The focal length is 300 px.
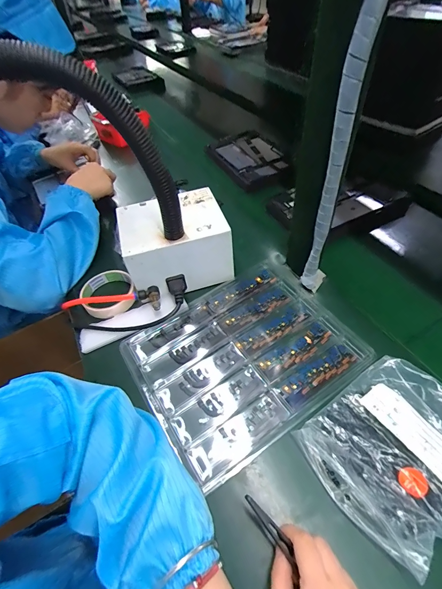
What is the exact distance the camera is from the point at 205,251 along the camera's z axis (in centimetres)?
44.3

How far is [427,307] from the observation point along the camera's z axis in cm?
45.9

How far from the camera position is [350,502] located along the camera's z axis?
0.970ft

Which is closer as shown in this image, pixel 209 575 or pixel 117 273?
pixel 209 575

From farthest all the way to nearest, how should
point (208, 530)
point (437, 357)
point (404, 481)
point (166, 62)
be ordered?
point (166, 62)
point (437, 357)
point (404, 481)
point (208, 530)

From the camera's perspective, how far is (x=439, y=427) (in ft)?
1.054

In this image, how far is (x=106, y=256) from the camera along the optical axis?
0.562 meters

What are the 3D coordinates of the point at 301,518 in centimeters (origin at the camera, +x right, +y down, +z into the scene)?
(7.8, 21.8, 29.4)

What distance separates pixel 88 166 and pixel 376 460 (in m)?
0.701

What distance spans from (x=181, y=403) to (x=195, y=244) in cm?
21.4

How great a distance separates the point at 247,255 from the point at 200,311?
0.286 m

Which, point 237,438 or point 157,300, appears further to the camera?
point 157,300

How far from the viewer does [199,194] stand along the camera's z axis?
493 mm

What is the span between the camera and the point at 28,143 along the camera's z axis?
29.76 inches

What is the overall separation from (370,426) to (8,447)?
0.344m

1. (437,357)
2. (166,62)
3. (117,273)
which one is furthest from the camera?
(166,62)

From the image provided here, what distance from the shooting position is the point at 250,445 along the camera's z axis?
0.334 metres

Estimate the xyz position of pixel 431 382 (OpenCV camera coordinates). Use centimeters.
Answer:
(23.6, 9.9, 33.9)

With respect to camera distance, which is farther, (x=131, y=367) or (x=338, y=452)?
(x=131, y=367)

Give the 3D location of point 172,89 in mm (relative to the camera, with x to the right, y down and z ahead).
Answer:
(-284, -1195, 1754)

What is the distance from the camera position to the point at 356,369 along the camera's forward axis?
1.250 feet

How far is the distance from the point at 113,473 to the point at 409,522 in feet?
0.896

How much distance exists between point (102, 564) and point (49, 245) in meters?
0.445
